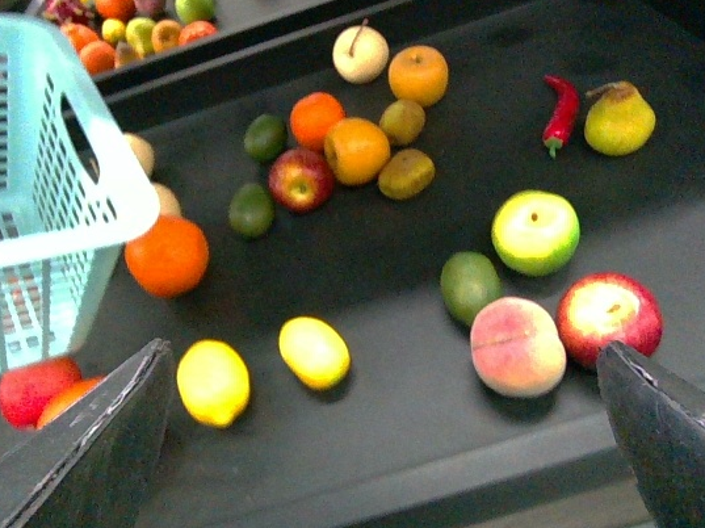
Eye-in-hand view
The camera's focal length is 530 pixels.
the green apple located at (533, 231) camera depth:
0.492 m
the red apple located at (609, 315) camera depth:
0.417 m
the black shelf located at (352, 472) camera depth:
0.454 m
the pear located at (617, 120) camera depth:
0.573 m
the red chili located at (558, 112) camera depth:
0.649 m
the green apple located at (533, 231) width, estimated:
0.082 m
